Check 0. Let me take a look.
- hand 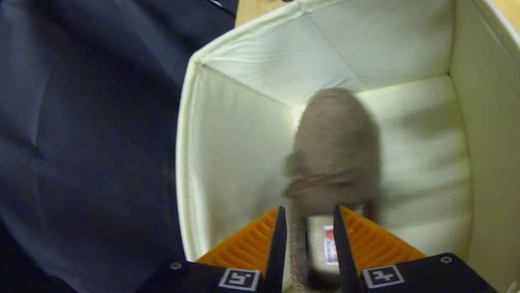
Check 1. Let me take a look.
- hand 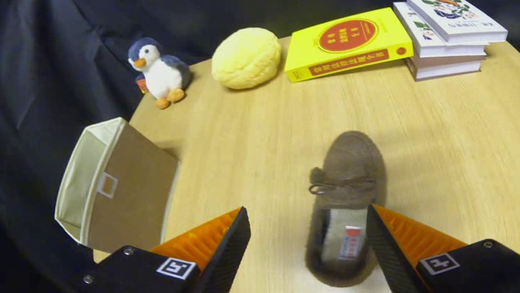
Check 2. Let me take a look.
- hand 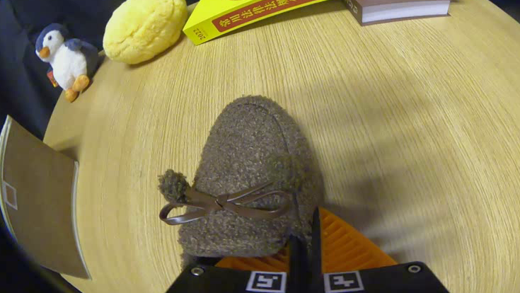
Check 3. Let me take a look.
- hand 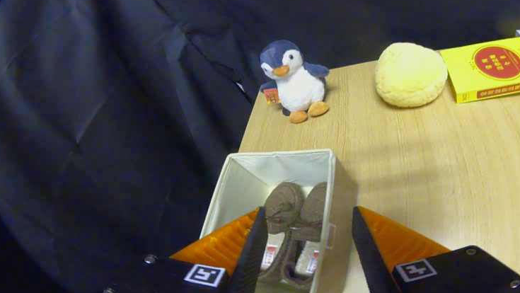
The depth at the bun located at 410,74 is 13.7 inches.
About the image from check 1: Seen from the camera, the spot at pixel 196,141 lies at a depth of 19.5 inches.
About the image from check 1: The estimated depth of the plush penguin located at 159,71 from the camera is 22.1 inches.
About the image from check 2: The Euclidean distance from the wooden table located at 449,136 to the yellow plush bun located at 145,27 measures 16.7 inches.
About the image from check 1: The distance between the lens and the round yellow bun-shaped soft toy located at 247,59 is 17.1 inches.
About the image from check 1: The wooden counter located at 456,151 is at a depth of 9.6 inches.
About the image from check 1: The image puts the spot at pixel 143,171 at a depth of 14.7 inches.
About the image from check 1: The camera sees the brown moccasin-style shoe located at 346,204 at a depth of 8.9 inches.
